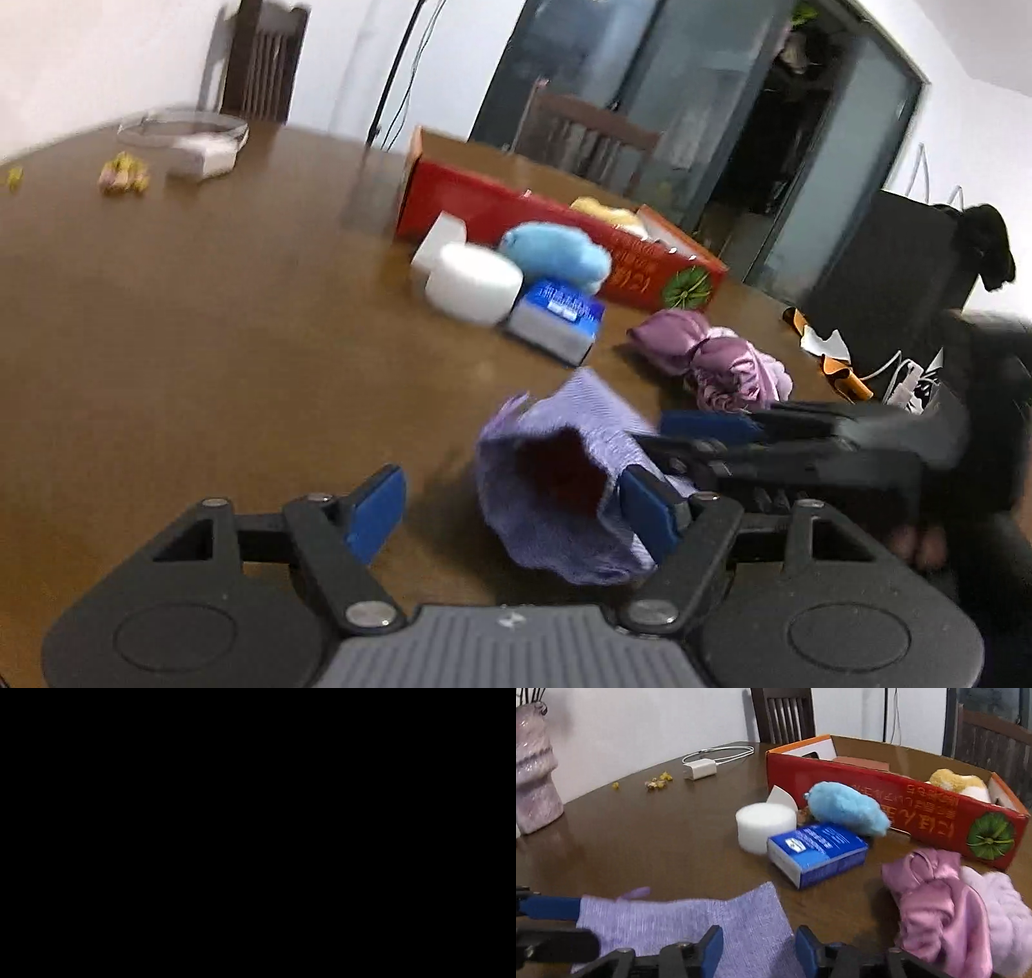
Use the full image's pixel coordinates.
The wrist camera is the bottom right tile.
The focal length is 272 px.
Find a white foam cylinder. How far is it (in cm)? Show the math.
Pixel: (765, 826)
Opposite edges: (738, 831), (796, 824)
Apparent span = sqrt((796 - 738)^2 + (831 - 824)^2) = 58 px
Actual span: about 5.6 cm
Depth = focal length * actual span / apparent span = 272 * 5.6 / 58 = 26.3 cm
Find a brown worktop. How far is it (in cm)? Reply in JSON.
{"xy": [650, 843], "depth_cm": 29.7}
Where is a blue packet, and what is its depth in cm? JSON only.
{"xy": [818, 854], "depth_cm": 21.1}
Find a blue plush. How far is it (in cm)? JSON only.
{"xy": [847, 808], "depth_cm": 22.8}
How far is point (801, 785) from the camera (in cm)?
32.2
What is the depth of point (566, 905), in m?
0.169
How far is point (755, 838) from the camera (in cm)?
25.3
